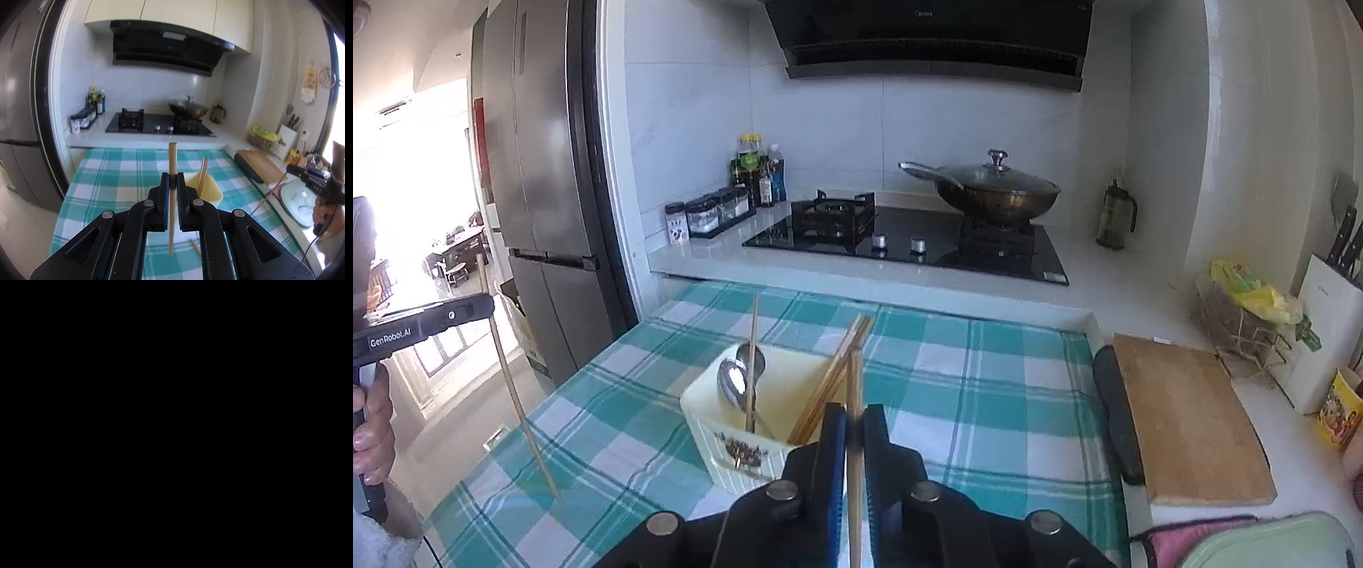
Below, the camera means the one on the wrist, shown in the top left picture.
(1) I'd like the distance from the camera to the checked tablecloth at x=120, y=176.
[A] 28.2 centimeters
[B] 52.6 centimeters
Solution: [B] 52.6 centimeters
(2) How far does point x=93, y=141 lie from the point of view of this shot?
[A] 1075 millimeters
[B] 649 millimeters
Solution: [B] 649 millimeters
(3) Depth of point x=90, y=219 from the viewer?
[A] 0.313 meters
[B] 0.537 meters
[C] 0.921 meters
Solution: [A] 0.313 meters
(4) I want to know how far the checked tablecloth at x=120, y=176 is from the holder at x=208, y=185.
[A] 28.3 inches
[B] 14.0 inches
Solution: [B] 14.0 inches
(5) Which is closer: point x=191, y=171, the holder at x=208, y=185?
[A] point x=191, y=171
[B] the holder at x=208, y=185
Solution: [B] the holder at x=208, y=185
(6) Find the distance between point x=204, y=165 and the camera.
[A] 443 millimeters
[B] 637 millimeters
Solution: [A] 443 millimeters
